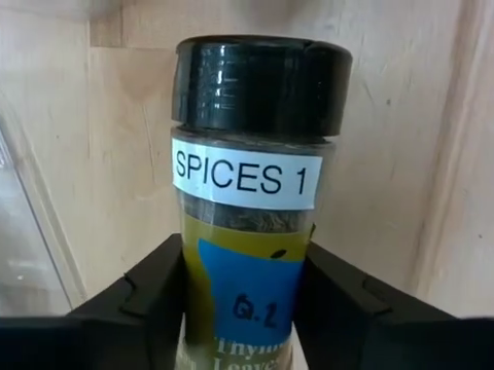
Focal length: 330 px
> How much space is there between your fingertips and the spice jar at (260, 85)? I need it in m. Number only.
0.061
